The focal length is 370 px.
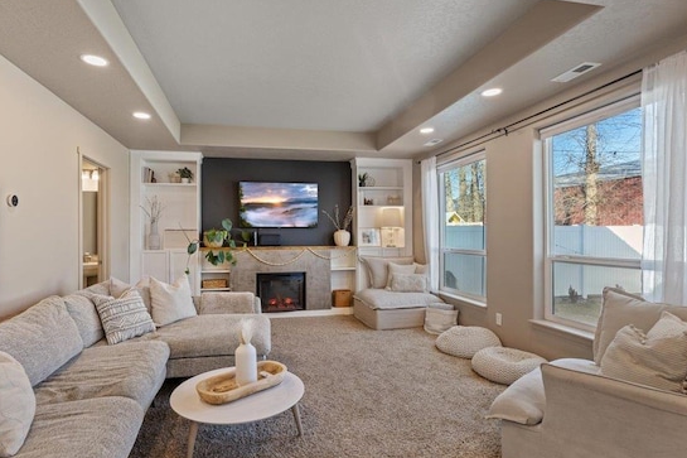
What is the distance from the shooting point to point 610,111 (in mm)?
2919

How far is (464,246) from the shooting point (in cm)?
485

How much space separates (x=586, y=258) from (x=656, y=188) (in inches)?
35.8

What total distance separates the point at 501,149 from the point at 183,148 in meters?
4.02

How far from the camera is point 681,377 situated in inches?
65.5

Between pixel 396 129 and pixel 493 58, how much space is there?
190 centimetres

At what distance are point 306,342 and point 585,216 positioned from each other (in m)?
3.00

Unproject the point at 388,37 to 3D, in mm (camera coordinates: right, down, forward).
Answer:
(325, -1402, 2728)

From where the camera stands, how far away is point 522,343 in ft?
12.0

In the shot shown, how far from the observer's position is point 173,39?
266cm

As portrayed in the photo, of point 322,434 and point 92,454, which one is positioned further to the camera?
point 322,434

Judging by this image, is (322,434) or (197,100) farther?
(197,100)

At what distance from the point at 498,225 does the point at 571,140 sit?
1057 millimetres

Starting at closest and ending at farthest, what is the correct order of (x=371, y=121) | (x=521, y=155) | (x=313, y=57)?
(x=313, y=57) < (x=521, y=155) < (x=371, y=121)

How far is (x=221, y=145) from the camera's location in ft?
15.9

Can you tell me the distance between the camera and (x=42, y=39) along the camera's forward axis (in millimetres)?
2066

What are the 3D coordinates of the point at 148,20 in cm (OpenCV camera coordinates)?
(-132, -140, 241)

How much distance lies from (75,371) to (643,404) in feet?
9.20

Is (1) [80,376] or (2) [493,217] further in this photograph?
(2) [493,217]

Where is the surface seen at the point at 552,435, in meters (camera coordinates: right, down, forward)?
(0.98, 0.97, 1.76)

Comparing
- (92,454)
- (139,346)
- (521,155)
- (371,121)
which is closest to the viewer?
(92,454)

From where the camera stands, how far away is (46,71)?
2.47m

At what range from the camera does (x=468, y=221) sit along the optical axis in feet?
15.6
